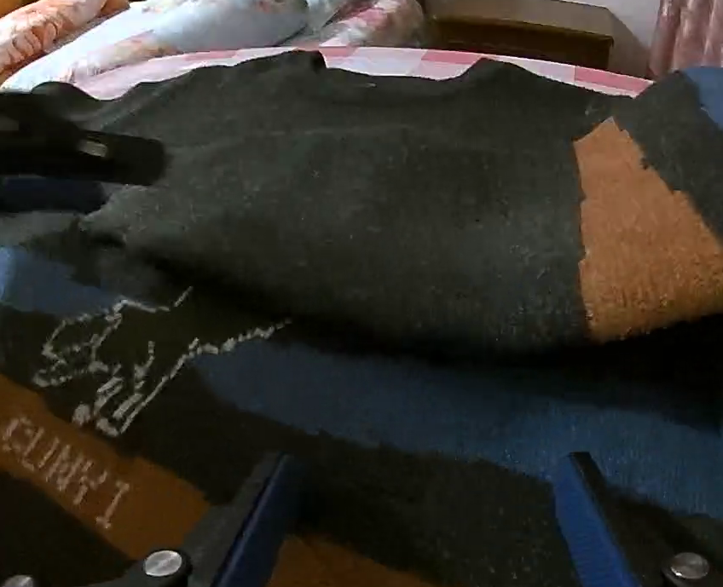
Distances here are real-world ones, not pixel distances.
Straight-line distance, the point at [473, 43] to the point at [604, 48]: 13.2 inches.
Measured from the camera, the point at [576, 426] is 5.1 inches away.
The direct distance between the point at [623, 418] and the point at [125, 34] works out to 43.4 inches.
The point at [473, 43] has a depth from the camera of 48.1 inches.
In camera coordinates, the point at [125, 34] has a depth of 35.2 inches.
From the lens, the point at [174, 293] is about 7.3 inches away.
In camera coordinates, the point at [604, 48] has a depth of 42.8 inches.
